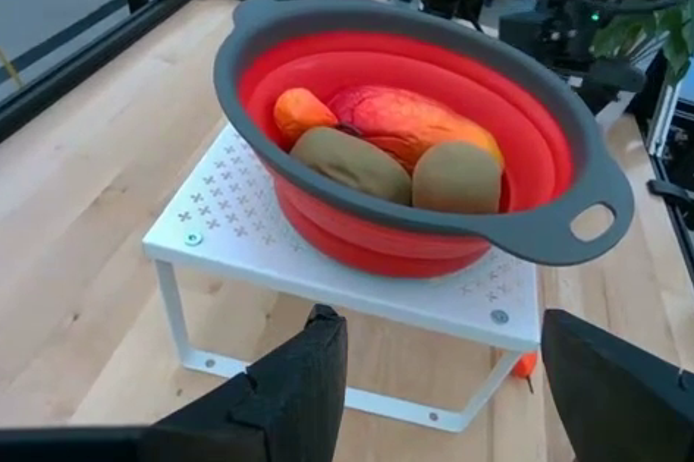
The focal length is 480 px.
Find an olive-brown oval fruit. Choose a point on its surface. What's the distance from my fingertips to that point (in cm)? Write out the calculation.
Where the fingertips would meet: pixel (442, 326), depth ≈ 11.0 cm
Olive-brown oval fruit: pixel (458, 173), depth ≈ 23.4 cm
Forward = object depth - fingertip depth = 23.4 - 11.0 = 12.4 cm
Right of the fingertips ≈ 2.0 cm
Down from the fingertips ≈ -5.3 cm
Distance = √(forward² + right² + down²) = √(12.4² + 2.0² + (-5.3)²) = 13.6 cm
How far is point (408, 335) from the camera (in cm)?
40.9
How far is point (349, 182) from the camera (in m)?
0.238
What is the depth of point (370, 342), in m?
0.395
